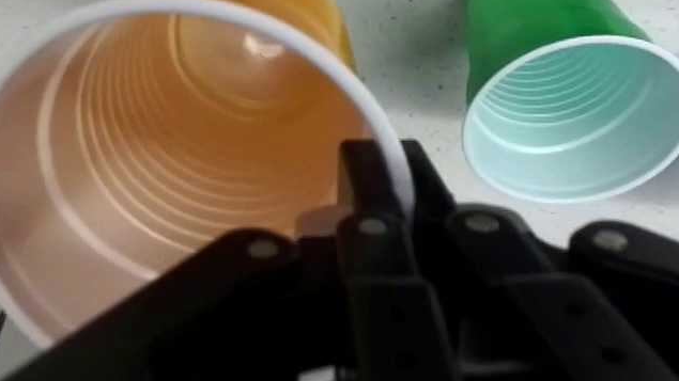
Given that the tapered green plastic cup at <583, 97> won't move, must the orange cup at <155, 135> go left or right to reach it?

right

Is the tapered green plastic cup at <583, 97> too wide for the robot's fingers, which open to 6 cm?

yes

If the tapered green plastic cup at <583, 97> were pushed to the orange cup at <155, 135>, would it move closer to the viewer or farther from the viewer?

closer

